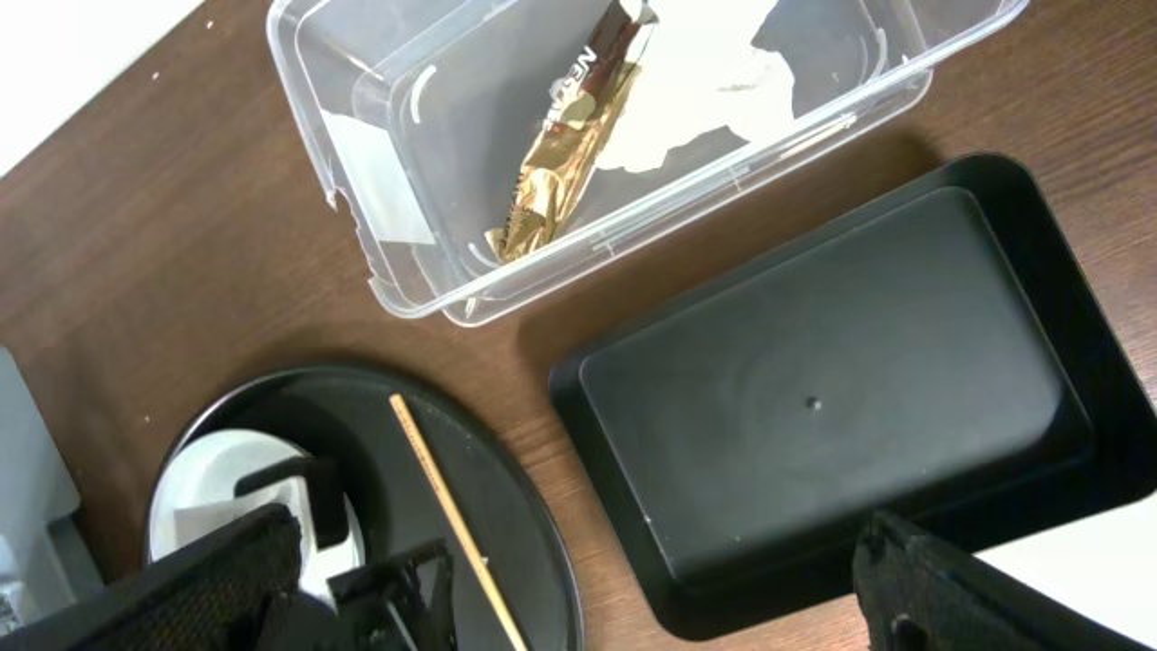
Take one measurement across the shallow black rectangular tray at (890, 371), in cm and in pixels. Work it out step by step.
True size ≈ 27.6 cm
Edge pixels: (619, 535), (1096, 306)
Size in the image = √((1096 − 619)² + (535 − 306)²) = 529 px
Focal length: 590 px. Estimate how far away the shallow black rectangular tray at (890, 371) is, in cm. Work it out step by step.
Depth = focal length × true size ÷ size in the image = 590 × 27.6 ÷ 529 = 30.8 cm
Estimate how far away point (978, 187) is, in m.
0.312
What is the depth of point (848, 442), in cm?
34.2
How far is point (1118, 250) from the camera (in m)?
0.305
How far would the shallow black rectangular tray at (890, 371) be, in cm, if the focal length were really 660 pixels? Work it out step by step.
Depth = focal length × true size ÷ size in the image = 660 × 27.6 ÷ 529 = 34.4 cm
